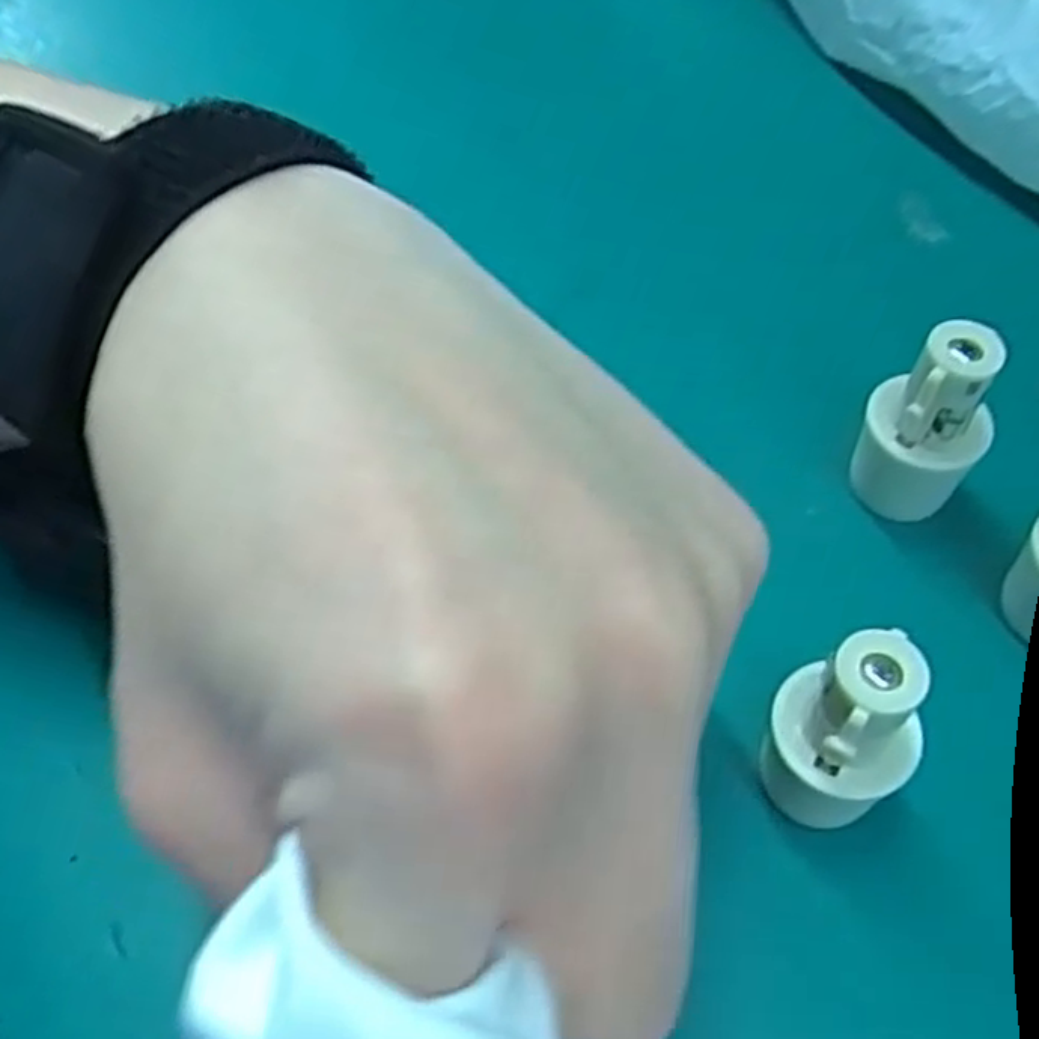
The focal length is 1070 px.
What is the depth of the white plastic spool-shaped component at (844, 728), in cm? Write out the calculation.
Edges: (845, 638), (844, 826)
Physical span: about 3.0 cm
Span in the image = sqrt((845 - 844)^2 + (826 - 638)^2) = 188 px
Distance = focal length * physical span / span in the image = 1070 * 3.0 / 188 = 17.1 cm
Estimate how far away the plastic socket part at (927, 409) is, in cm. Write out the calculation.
Edges: (1000, 335), (861, 502)
Physical span: about 4.2 cm
Span in the image = sqrt((1000 - 861)^2 + (502 - 335)^2) = 217 px
Distance = focal length * physical span / span in the image = 1070 * 4.2 / 217 = 20.7 cm
